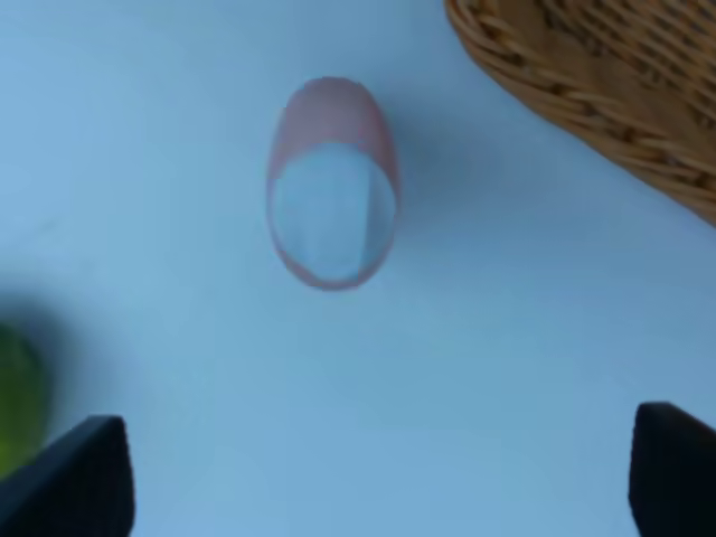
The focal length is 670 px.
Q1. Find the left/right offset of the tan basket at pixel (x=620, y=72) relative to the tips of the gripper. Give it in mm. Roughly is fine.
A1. 99 mm to the right

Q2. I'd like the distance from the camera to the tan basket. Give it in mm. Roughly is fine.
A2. ~267 mm

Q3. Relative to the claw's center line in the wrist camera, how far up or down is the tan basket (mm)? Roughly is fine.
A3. 45 mm up

